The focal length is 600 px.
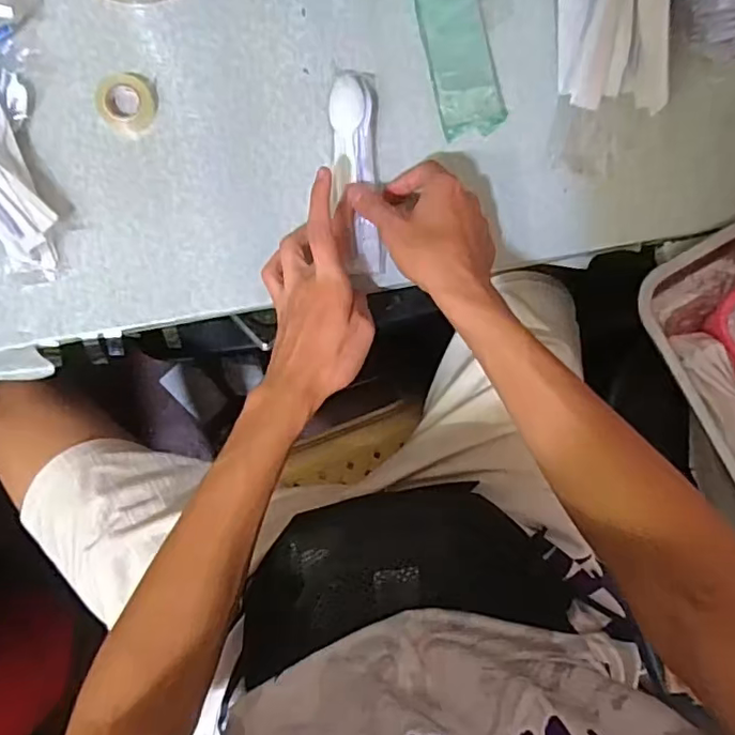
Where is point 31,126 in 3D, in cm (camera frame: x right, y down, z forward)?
(-27.6, -19.7, 52.1)

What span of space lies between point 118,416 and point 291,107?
2.824ft

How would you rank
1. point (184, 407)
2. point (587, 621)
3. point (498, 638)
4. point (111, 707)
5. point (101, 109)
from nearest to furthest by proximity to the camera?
point (111, 707), point (498, 638), point (587, 621), point (101, 109), point (184, 407)

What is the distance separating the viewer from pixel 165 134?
53.3 centimetres

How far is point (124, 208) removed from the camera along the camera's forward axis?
1.740 ft

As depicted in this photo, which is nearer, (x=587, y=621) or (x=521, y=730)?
(x=521, y=730)

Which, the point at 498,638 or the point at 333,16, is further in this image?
the point at 333,16

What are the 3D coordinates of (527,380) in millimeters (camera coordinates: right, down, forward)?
(107, 9, 396)

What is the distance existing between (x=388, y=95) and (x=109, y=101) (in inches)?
9.31

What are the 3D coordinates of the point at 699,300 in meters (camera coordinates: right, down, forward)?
(0.310, -0.062, 0.557)

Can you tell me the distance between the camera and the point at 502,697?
302 mm

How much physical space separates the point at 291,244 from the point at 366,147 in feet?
0.369

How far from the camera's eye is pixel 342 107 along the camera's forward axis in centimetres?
52.9

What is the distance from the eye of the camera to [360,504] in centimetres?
50.7

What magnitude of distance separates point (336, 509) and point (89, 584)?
0.714ft

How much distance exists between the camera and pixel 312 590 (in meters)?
0.401

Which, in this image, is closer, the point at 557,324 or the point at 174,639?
the point at 174,639

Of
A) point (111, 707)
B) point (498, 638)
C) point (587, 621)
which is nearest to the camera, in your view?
point (111, 707)

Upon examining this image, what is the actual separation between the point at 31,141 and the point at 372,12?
0.310 m

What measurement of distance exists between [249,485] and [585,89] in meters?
0.439

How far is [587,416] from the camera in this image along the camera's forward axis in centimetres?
37.6

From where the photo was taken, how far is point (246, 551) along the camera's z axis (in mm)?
418

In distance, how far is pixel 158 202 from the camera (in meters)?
0.533
